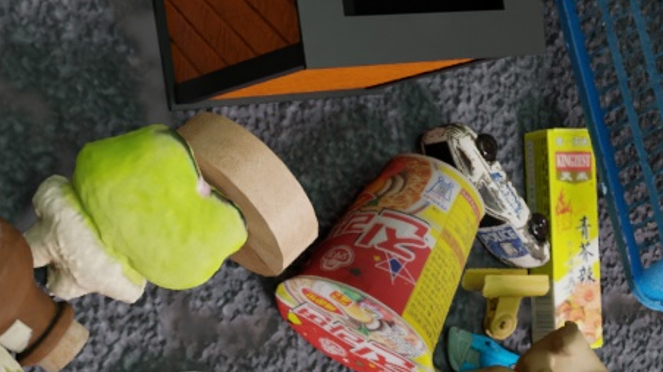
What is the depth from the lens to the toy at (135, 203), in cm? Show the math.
Opposite edges: (24, 232), (247, 232)
Actual span across the line of sight ≈ 11.6 cm
Apparent span = 247 − 24 = 223 px
Focal length ≈ 1350 px
Distance = focal length × actual span ÷ apparent span = 1350 × 11.6 ÷ 223 = 70.2 cm
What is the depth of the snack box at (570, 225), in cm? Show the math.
Opposite edges: (581, 128), (591, 346)
Actual span across the line of sight ≈ 14.7 cm
Apparent span = √((591 − 581)² + (346 − 128)²) = 218 px
Distance = focal length × actual span ÷ apparent span = 1350 × 14.7 ÷ 218 = 91.0 cm
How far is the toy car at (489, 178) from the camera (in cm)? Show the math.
Opposite edges: (441, 125), (537, 268)
Actual span across the line of sight ≈ 10.9 cm
Apparent span = √((537 − 441)² + (268 − 125)²) = 172 px
Distance = focal length × actual span ÷ apparent span = 1350 × 10.9 ÷ 172 = 85.6 cm
